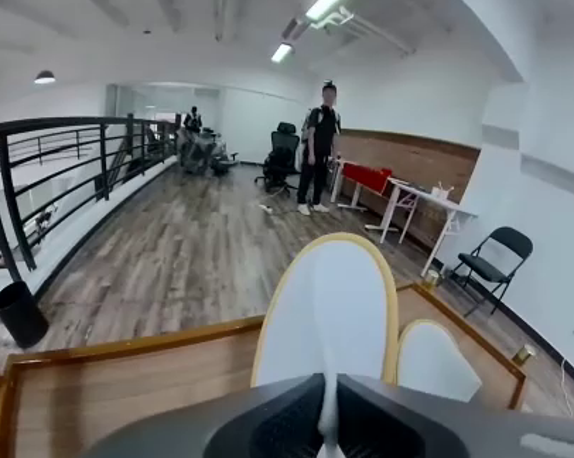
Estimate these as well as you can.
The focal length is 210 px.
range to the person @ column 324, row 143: 2.66 metres
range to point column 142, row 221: 2.06 metres
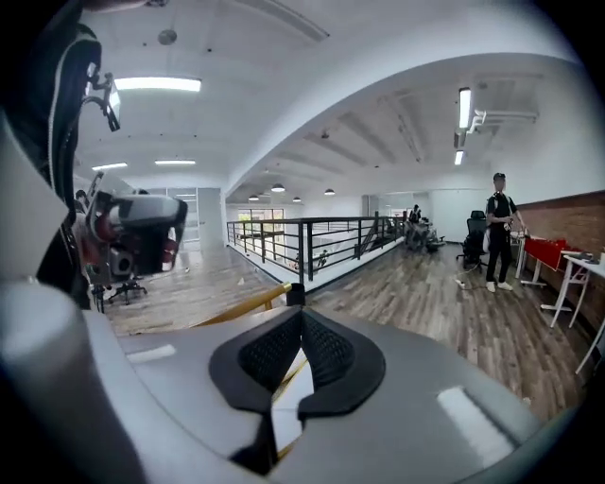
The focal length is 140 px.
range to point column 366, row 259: 2.96 metres
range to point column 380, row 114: 2.59 metres
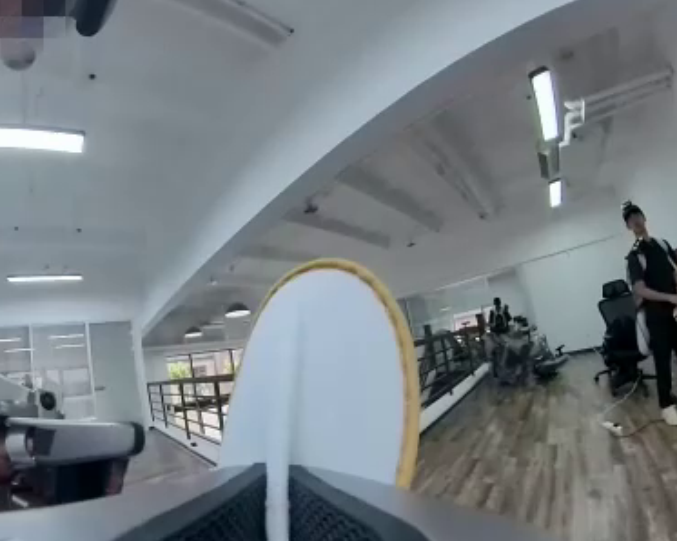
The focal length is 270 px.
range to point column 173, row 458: 2.39 metres
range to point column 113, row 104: 1.91 metres
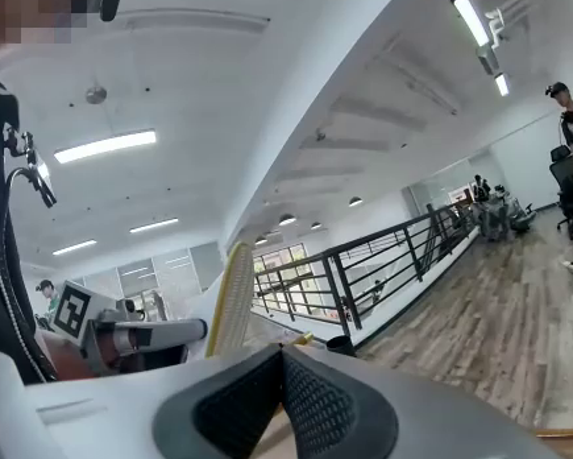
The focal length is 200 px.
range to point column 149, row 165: 3.39 metres
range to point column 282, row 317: 3.28 metres
